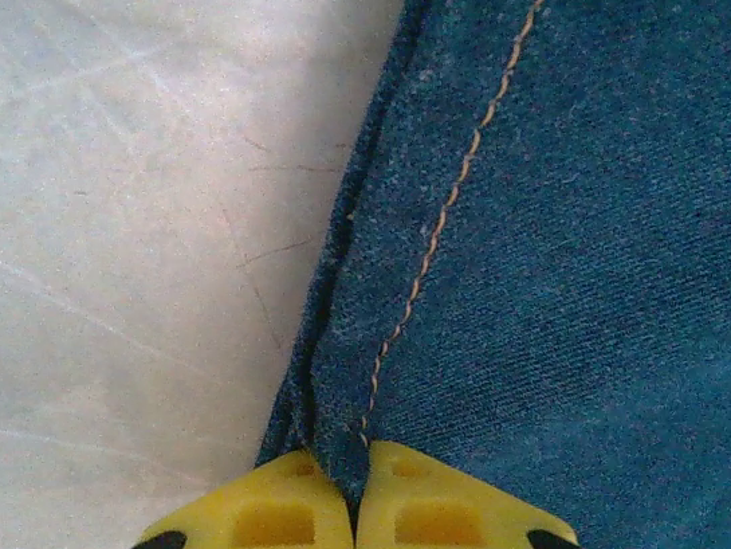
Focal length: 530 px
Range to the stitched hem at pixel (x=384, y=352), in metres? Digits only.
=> 0.081
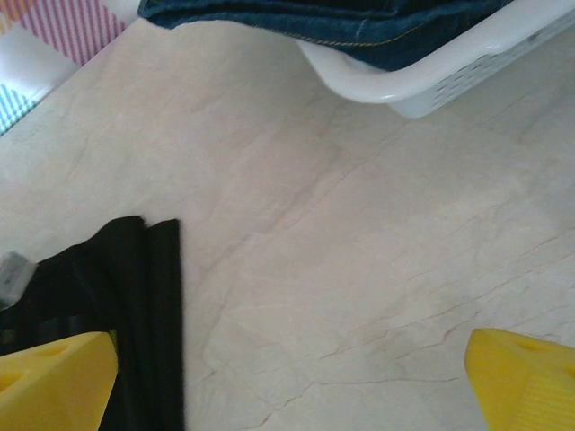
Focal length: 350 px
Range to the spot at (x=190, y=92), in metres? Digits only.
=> 0.363
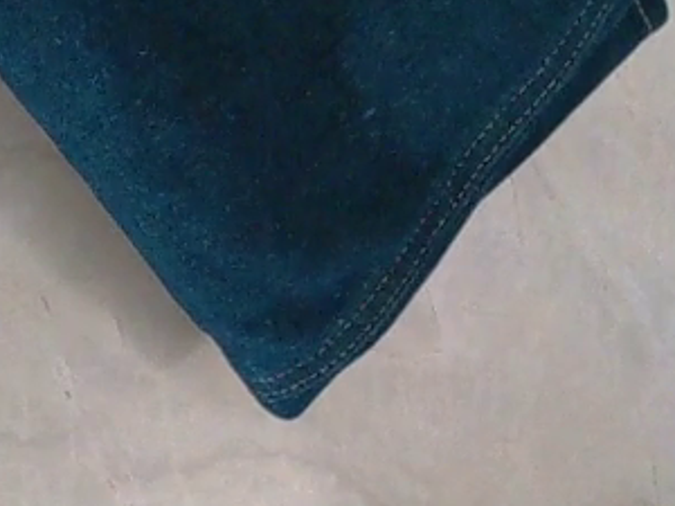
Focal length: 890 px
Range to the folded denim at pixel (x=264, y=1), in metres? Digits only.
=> 0.197
